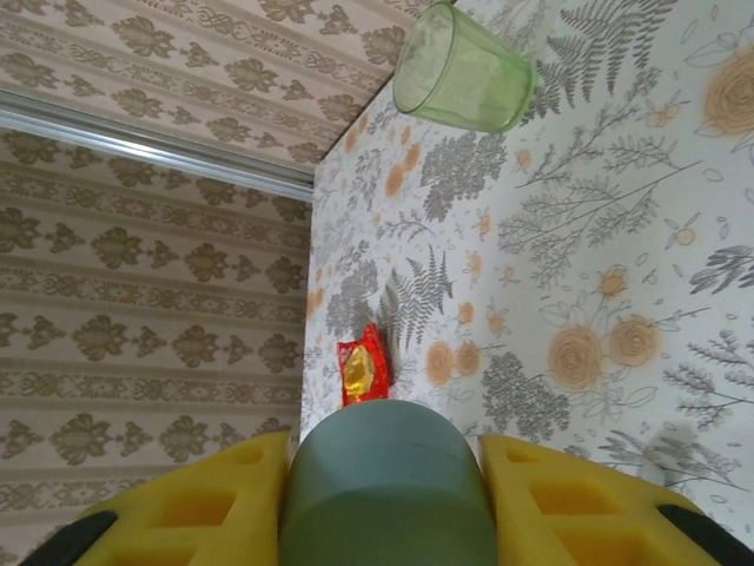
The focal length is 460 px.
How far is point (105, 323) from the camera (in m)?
0.684
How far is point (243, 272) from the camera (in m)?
0.807
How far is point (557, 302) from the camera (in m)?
0.317
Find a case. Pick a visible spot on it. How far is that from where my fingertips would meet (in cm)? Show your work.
Where the fingertips would meet: at (386, 458), depth ≈ 9.3 cm
Case: at (388, 497), depth ≈ 7.2 cm
Ahead = object depth − fingertip depth = 7.2 − 9.3 = -2.1 cm
Right of the fingertips ≈ 0.0 cm
Down from the fingertips ≈ -0.2 cm
Straight-line distance = √(ahead² + right² + down²) = √((-2.1)² + 0.0² + (-0.2)²) = 2.1 cm
